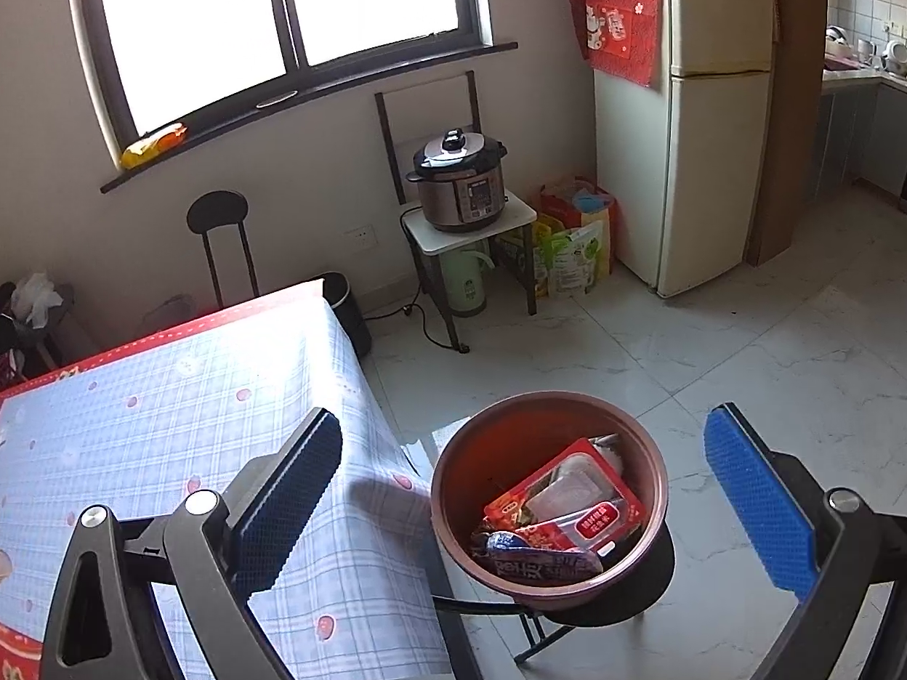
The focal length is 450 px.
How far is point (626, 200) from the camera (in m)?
1.646
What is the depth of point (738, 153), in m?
1.408
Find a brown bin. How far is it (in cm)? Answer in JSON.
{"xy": [504, 444], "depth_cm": 54.2}
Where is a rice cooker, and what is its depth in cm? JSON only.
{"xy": [455, 175], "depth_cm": 124.6}
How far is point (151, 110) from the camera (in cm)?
108.2
